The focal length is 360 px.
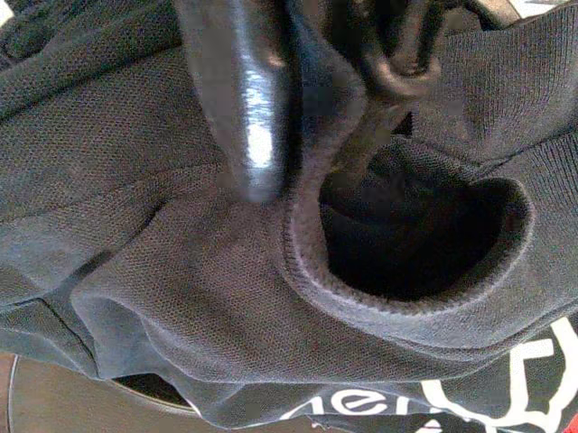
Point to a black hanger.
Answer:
[389, 77]

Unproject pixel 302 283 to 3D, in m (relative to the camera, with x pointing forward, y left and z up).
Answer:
(0.063, -0.002, -0.011)

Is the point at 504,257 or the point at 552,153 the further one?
the point at 552,153

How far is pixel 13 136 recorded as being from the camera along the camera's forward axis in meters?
0.082

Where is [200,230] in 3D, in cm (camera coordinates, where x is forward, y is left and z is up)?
(9.7, 2.4, -0.2)

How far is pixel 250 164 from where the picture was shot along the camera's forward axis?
0.061 meters

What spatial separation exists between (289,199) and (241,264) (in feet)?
0.137

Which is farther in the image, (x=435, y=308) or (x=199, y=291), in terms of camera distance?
(x=199, y=291)

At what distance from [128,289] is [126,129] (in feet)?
0.139

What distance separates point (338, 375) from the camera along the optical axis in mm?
99

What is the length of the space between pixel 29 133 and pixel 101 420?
0.266m

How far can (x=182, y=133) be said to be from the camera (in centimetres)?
9.0

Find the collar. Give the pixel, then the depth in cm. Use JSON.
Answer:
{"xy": [308, 243], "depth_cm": 6.2}

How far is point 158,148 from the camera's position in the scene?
9.0 centimetres

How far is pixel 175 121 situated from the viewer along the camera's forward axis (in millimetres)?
88

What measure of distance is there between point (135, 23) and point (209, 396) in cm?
14.4

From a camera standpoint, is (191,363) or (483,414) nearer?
(191,363)

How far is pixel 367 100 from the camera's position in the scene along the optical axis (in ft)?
0.180

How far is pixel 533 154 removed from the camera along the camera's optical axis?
9.6cm
